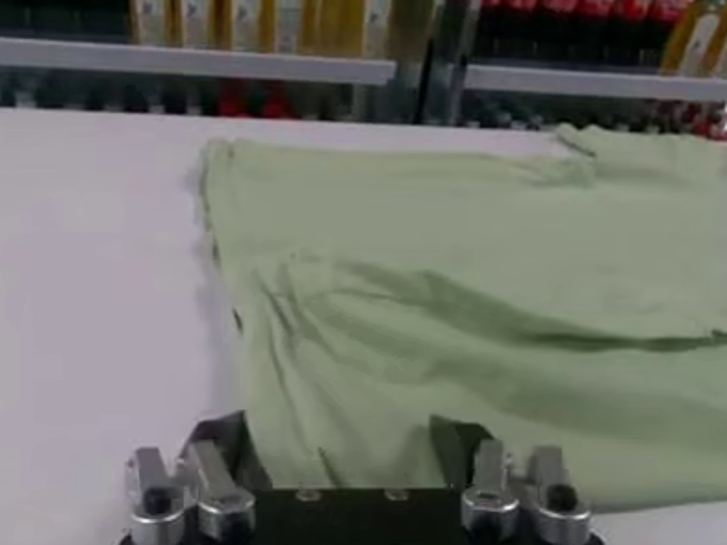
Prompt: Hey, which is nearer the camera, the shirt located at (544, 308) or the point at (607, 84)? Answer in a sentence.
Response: The shirt located at (544, 308) is nearer.

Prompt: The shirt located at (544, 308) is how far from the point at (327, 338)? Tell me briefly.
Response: About 11.8 cm.

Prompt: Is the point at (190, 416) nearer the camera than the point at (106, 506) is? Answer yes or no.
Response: No

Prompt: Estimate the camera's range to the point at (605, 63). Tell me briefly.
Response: About 117.7 cm.

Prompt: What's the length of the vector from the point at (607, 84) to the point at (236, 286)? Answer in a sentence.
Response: I get 105.8 cm.

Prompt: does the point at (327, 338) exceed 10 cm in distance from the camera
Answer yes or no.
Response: Yes

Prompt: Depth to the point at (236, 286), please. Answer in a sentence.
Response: It's roughly 30.1 cm from the lens.

